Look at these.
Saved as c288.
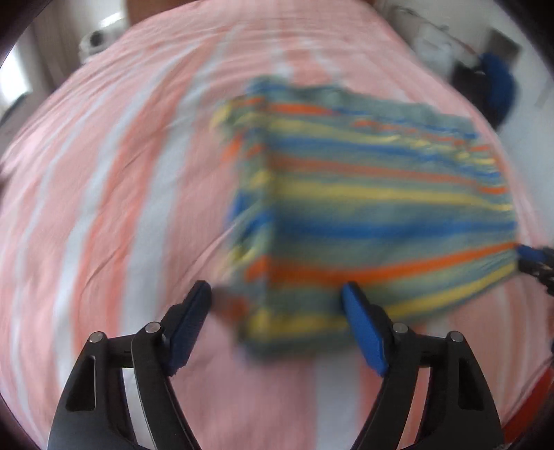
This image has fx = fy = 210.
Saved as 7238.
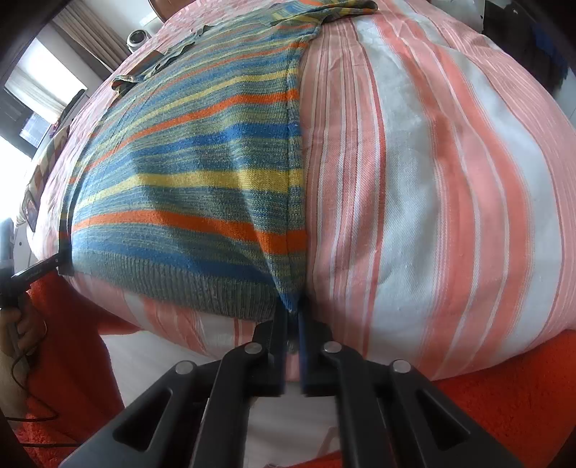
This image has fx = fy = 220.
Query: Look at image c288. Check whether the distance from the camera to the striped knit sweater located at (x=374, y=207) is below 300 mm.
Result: yes
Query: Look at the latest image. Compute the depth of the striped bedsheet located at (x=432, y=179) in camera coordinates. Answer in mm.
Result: 80 mm
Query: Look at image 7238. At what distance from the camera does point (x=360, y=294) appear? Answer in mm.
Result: 86 mm
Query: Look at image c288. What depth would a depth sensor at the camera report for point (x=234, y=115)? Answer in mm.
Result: 192 mm
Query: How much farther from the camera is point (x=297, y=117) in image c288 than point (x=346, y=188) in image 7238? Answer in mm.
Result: 105 mm
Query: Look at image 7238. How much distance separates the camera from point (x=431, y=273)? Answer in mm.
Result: 75 mm
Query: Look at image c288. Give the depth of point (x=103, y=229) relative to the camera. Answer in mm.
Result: 130 mm
